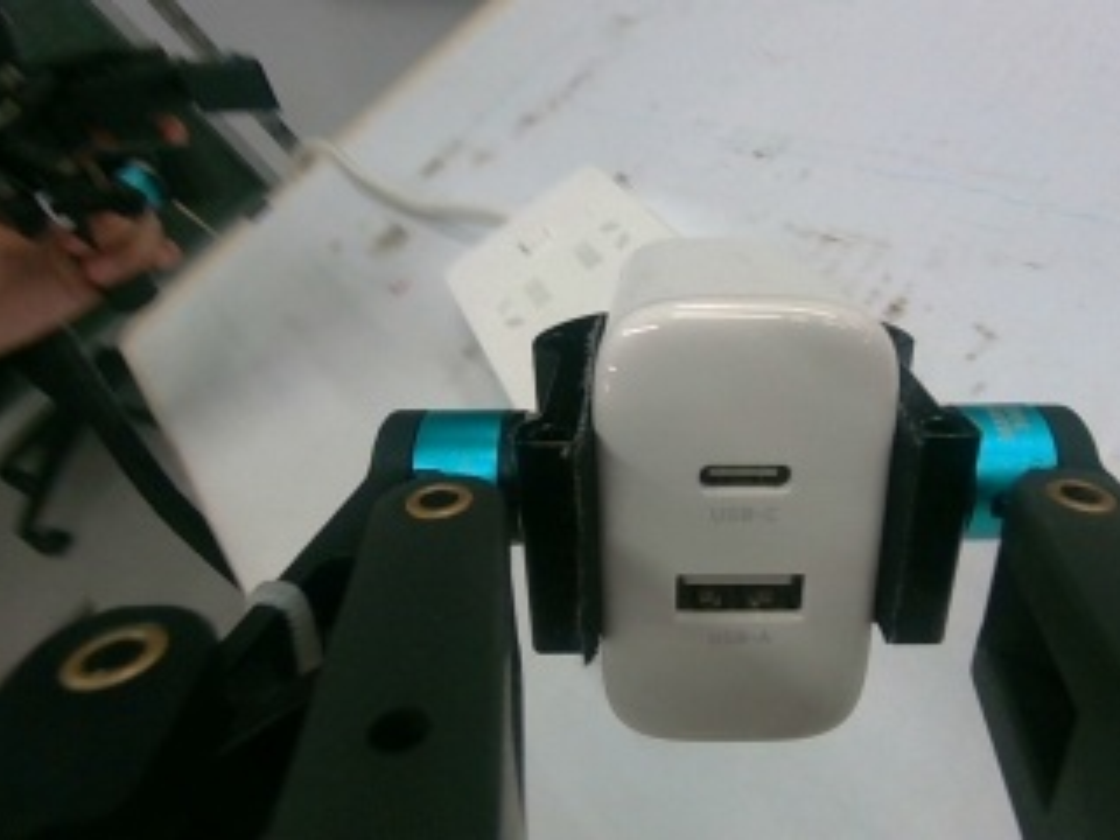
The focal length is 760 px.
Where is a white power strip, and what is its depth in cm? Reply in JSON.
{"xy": [533, 281], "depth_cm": 31.4}
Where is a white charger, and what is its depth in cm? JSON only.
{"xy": [743, 376], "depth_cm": 8.2}
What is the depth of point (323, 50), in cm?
171.6
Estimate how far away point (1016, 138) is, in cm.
28.7
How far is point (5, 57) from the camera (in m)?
0.327
